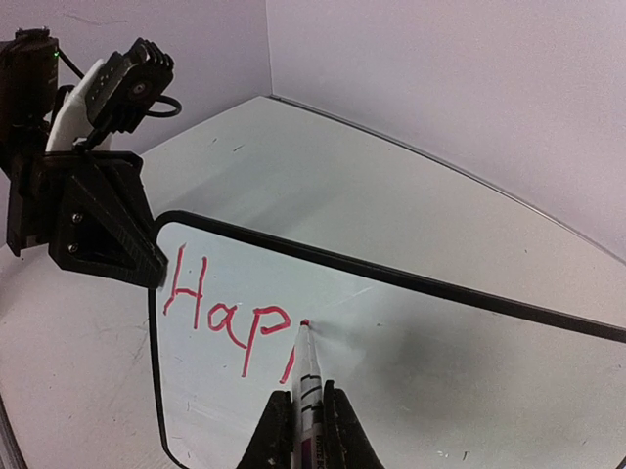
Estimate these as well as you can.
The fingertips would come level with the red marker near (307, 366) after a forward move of 16 mm.
